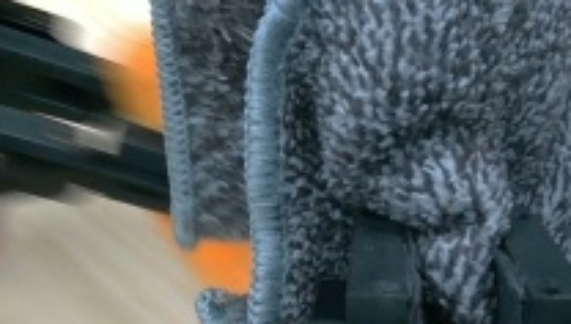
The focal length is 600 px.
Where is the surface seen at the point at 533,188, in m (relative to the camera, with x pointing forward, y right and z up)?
(0.095, 0.042, -0.004)

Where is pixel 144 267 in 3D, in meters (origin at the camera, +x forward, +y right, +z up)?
(0.262, -0.058, -0.045)

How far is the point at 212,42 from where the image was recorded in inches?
3.98

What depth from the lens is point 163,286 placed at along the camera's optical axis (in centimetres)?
25.5

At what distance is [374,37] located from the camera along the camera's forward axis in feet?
0.26

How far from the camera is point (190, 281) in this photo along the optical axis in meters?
0.25

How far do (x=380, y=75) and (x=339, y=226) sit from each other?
2.5 centimetres

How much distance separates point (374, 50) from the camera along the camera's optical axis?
0.261 feet

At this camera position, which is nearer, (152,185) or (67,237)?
(152,185)

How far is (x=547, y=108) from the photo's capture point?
8.9cm

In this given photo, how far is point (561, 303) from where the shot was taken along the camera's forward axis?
0.222 ft

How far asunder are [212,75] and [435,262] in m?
0.05

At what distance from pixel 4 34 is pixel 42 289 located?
116 mm

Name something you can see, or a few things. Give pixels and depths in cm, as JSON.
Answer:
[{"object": "grey cloth", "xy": [495, 86], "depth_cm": 8.4}]

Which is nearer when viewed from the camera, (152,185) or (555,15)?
(555,15)

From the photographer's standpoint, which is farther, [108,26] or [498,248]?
[108,26]

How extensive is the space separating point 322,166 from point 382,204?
11 mm

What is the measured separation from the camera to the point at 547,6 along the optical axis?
0.08 meters
